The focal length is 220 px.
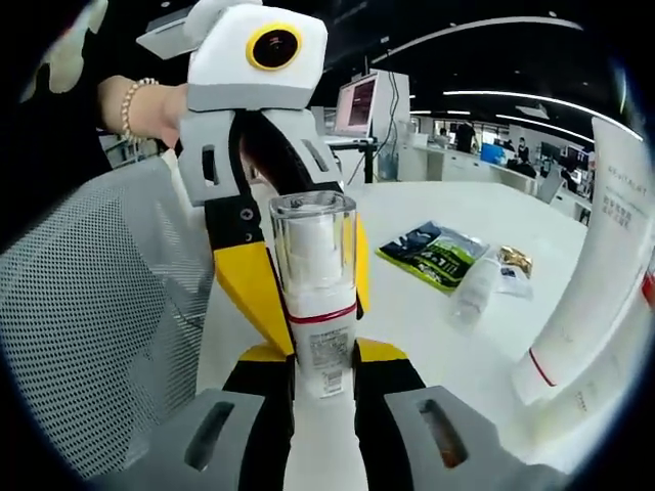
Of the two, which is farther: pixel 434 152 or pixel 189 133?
pixel 434 152

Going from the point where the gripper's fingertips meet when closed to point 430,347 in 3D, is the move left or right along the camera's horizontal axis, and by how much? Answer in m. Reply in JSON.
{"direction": "right", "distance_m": 0.073}

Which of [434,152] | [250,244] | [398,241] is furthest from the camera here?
[434,152]

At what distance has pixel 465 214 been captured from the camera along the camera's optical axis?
1.306 feet

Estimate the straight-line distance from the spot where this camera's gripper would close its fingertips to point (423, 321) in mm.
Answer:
88

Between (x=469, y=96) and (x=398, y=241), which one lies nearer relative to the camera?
(x=398, y=241)

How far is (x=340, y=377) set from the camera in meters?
0.097

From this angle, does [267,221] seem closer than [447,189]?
Yes

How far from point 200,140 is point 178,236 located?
198mm

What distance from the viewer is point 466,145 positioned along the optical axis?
10.690 ft

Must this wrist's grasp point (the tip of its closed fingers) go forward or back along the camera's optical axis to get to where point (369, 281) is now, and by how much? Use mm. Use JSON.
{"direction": "forward", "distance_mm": 98}

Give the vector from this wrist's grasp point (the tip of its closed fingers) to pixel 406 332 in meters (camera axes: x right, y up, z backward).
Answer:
(0.057, -0.017, -0.034)

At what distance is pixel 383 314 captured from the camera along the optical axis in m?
0.183

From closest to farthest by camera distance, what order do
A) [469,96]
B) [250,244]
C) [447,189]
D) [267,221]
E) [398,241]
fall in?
[250,244]
[398,241]
[267,221]
[447,189]
[469,96]

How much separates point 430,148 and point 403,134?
2.498ft

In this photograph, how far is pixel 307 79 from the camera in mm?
97

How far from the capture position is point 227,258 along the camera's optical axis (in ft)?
0.247

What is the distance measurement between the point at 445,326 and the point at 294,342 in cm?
14.2

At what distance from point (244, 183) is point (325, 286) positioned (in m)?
0.057

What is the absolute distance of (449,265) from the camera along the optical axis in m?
0.238

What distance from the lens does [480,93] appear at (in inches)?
118.41

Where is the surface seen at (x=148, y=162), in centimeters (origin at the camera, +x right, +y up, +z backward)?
(-23.6, 11.3, -20.3)

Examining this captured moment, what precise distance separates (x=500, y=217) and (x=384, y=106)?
14.276ft

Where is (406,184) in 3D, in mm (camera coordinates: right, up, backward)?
(255, 191, -618)

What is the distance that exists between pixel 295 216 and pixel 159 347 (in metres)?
0.187

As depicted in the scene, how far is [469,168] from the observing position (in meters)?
2.094

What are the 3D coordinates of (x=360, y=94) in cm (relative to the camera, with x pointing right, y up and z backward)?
(12.9, 54.0, -62.5)
